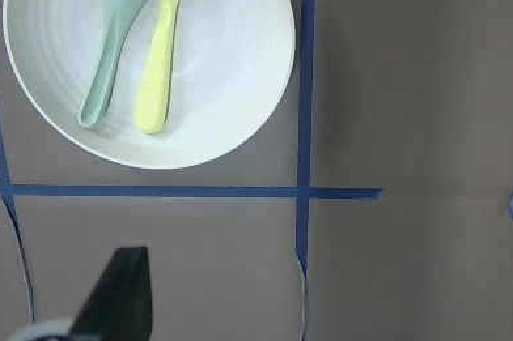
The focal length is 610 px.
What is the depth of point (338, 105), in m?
0.458
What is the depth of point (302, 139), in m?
0.469
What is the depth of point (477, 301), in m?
0.523
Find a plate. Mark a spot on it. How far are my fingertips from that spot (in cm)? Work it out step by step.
Where the fingertips would meet: pixel (332, 258), depth ≈ 15.9 cm
Plate: pixel (234, 30), depth ≈ 43.4 cm
Forward = object depth - fingertip depth = 43.4 - 15.9 = 27.5 cm
Right of the fingertips ≈ -4.9 cm
Down from the fingertips ≈ -9.5 cm
Total distance = sqrt(forward^2 + right^2 + down^2) = sqrt(27.5^2 + (-4.9)^2 + (-9.5)^2) = 29.5 cm
